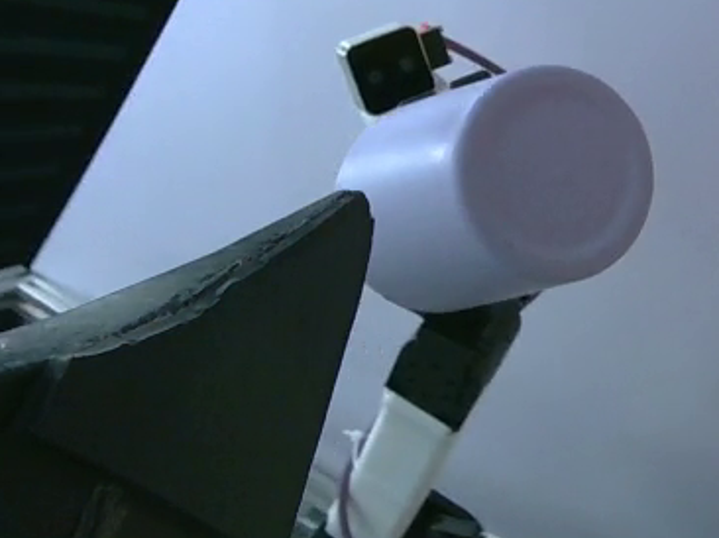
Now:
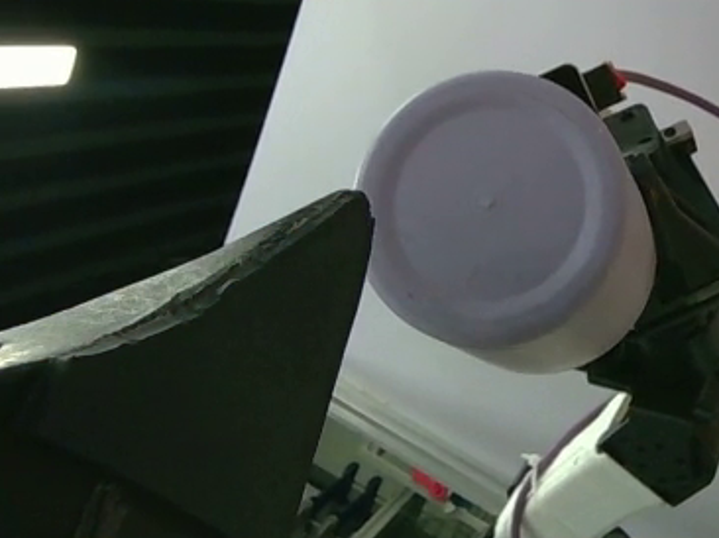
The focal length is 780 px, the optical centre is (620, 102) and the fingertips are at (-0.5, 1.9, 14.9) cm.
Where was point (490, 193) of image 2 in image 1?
[562, 168]
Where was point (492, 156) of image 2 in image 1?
[566, 131]
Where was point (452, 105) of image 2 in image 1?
[542, 88]
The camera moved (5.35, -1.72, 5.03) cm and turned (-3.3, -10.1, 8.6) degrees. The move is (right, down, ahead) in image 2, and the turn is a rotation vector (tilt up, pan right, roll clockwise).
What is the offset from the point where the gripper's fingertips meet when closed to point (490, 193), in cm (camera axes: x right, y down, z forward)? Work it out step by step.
In image 1: (562, 168)
Lens distortion: small
Without the rotation = (562, 168) rotated by (3.3, 10.1, -8.6) degrees = (707, 121)
Shift in x = 707 - 490 = 217 px
Pixels from centre = 707 - 620 = 87 px
Depth = (focal length · move right - pixels from centre · move ahead) / shift = (780 · 5.35 - 87 · 5.03) / 217 = (4173 - 437.61) / 217 = 3735.39 / 217 = 17.2 cm
Right of the camera = (x - centre x) · depth / focal length = (490 - 620) · 17.2 / 780 = -2.9 cm
Down from the camera = (y - centre y) · depth / focal length = (193 - 102) · 17.2 / 780 = 2.0 cm
From the fingertips = (right, down, depth) - fingertips = (-2.9, 2.0, 17.2) - (-0.5, 1.9, 14.9) = (-2.4, 0.1, 2.3) cm
Is that point where the fingertips would close? maybe
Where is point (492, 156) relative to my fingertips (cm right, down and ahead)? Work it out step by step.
In image 1: (566, 131)
Lens distortion: small
Without the rotation = (566, 131) rotated by (3.3, 10.1, -8.6) degrees = (705, 84)
Shift in x = 705 - 492 = 213 px
Pixels from centre = 705 - 620 = 85 px
Depth = (focal length · move right - pixels from centre · move ahead) / shift = (780 · 5.35 - 85 · 5.03) / 213 = (4173 - 427.55) / 213 = 3745.45 / 213 = 17.6 cm
Right of the camera = (x - centre x) · depth / focal length = (492 - 620) · 17.6 / 780 = -2.9 cm
Down from the camera = (y - centre y) · depth / focal length = (156 - 102) · 17.6 / 780 = 1.2 cm
From the fingertips = (right, down, depth) - fingertips = (-2.9, 1.2, 17.6) - (-0.5, 1.9, 14.9) = (-2.4, -0.7, 2.7) cm
Is that point where the fingertips would close? no
